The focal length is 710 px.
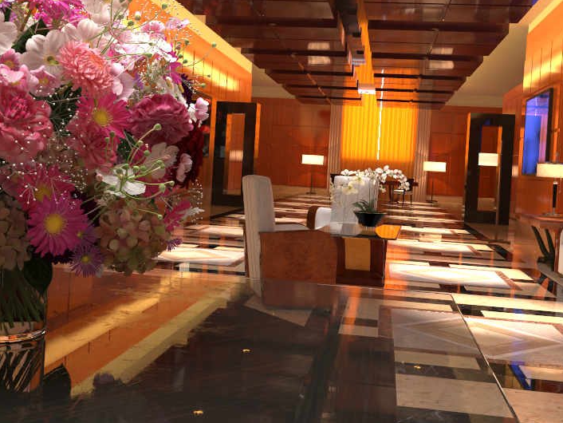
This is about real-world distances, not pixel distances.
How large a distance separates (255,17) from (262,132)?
17.2 metres

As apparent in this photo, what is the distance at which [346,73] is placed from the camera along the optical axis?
1686 centimetres

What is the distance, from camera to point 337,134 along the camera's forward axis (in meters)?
27.7

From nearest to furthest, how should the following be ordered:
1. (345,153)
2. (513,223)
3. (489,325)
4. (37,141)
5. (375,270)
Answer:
(37,141)
(489,325)
(375,270)
(513,223)
(345,153)

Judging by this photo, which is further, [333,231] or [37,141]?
[333,231]

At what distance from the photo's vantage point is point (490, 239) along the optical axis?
11.6m

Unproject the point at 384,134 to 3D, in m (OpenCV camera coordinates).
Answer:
(4.04, -3.02, 27.54)

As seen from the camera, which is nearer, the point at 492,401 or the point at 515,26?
the point at 492,401

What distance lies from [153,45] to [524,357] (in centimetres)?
373

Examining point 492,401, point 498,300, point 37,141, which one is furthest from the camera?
point 498,300

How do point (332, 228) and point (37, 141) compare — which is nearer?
point (37, 141)

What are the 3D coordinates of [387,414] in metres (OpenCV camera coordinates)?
(0.13, 0.26, 0.91)

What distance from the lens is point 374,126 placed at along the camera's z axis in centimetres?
2762

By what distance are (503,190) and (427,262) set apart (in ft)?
26.9

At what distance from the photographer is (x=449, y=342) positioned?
4.29 feet

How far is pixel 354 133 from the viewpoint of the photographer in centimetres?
2773

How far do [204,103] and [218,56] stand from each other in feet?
54.6

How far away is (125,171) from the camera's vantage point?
1020 mm

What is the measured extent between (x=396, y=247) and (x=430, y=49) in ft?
14.8

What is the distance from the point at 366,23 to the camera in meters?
14.8

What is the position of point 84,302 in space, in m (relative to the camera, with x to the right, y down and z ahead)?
(-0.40, 0.19, 1.46)

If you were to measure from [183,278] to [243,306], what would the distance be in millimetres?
363

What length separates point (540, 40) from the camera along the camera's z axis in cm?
1290
